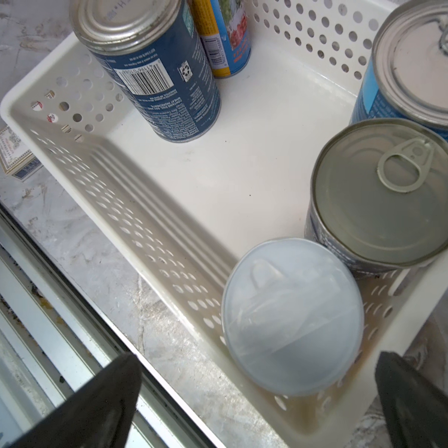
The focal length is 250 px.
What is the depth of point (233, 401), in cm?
20.5
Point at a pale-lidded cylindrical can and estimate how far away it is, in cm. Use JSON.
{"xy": [142, 39], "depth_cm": 17.4}
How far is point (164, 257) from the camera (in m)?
0.198
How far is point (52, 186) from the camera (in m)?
0.283
